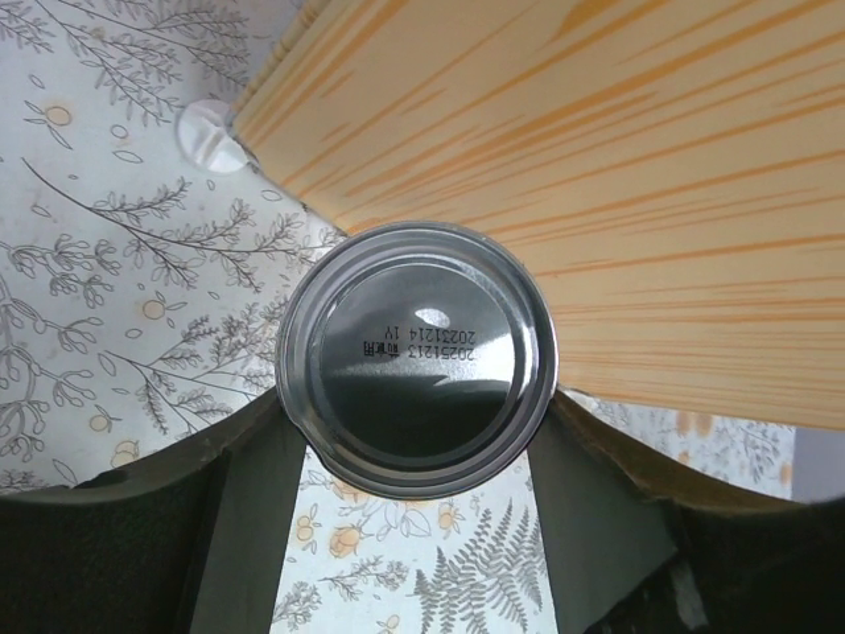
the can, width Approx. 63 millimetres
